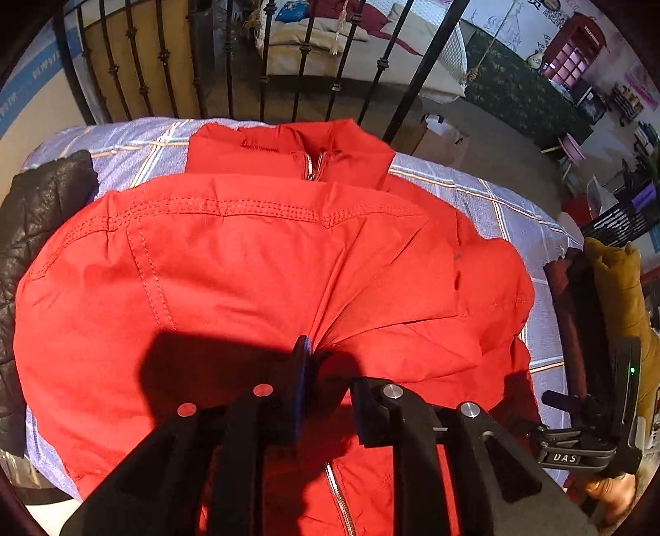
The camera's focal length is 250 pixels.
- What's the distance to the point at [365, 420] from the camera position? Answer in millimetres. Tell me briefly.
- In camera coordinates, the point at [365, 420] has a depth of 72 millimetres.
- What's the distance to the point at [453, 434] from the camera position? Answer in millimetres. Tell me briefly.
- In camera coordinates, the point at [453, 434] has a depth of 62 millimetres.
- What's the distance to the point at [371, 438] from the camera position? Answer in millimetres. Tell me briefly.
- In camera coordinates, the point at [371, 438] has a depth of 68 millimetres.
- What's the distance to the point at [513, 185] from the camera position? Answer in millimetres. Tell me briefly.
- In camera coordinates, the point at [513, 185] has a depth of 1304 millimetres.
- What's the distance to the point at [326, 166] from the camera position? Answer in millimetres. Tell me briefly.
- In camera coordinates, the point at [326, 166] has a depth of 242 millimetres.
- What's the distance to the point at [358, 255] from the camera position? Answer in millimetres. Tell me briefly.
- In camera coordinates, the point at [358, 255] has a depth of 143 millimetres.
